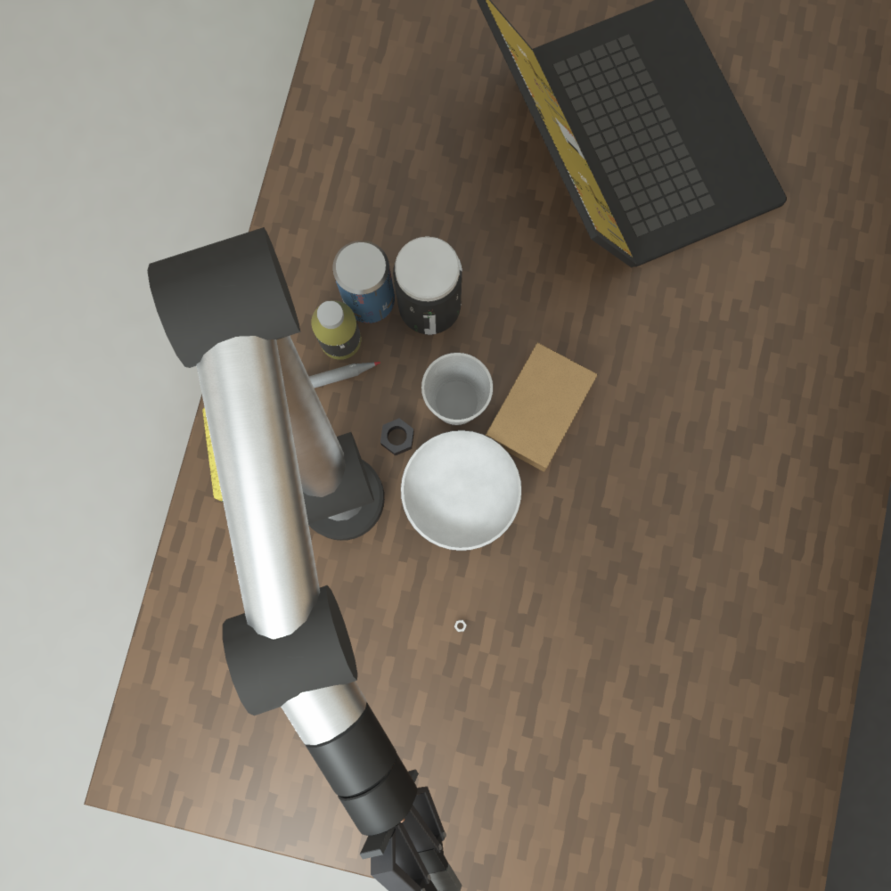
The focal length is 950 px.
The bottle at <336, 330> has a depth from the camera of 112 centimeters.
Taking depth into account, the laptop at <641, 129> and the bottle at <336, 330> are 49 centimeters apart.
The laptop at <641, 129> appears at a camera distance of 125 centimeters.
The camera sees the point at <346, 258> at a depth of 110 centimeters.
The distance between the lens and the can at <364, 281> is 110 centimeters.
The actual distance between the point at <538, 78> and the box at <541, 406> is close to 41 centimeters.
